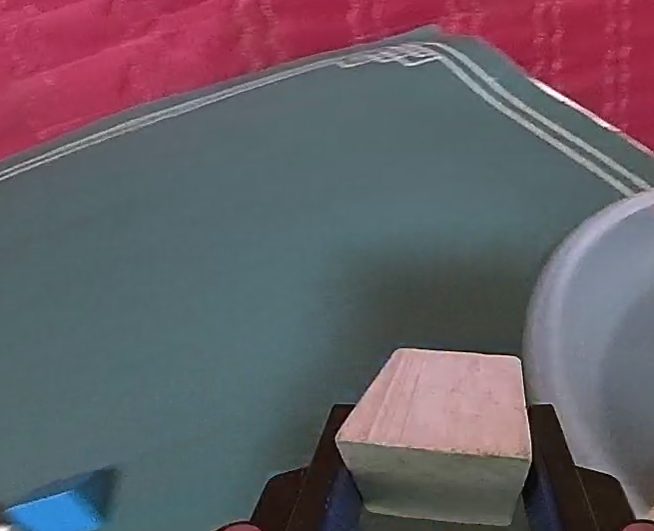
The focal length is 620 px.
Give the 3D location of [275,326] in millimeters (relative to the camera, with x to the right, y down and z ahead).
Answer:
(-24, 28, 278)

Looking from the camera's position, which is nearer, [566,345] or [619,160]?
[566,345]

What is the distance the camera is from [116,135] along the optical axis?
1.531 ft

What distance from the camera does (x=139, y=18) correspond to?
1.543ft

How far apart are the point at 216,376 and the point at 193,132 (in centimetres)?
24.2

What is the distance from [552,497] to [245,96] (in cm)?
44.2

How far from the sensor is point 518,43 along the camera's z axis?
22.90 inches

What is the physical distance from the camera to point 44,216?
39.0cm

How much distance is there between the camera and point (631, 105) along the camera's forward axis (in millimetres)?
666

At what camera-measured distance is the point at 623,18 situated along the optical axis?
0.600 m

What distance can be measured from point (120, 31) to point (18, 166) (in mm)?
138

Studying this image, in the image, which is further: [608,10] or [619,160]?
[608,10]

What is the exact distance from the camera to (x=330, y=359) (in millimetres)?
258

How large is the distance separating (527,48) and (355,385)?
48.0cm

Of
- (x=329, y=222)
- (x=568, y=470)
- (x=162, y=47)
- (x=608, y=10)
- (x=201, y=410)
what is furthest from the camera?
(x=608, y=10)

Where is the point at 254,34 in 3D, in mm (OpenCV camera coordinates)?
(-69, -199, 509)

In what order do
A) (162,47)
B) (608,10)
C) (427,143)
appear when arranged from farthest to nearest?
(608,10) → (162,47) → (427,143)

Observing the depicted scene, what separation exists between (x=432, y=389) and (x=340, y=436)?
0.023 m

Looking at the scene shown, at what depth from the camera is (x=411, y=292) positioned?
0.923 ft

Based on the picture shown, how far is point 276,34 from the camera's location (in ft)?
1.690

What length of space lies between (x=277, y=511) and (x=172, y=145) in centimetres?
38.1

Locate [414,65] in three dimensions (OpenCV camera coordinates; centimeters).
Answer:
(6.7, -16.2, 47.6)
